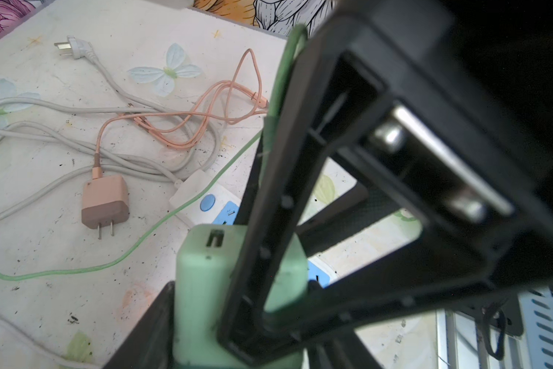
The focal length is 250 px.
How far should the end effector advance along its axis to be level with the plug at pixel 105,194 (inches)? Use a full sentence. Moving straight along its axis, the tool tip reaches the level of the plug at pixel 105,194 after 6.5 in.
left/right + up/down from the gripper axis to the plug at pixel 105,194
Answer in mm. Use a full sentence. The sideways and vertical offset from the gripper's axis to the plug at pixel 105,194 is 146 mm left and 69 mm down.
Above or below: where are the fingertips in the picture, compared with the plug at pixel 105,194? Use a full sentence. The fingertips appear below the plug at pixel 105,194 in the picture.
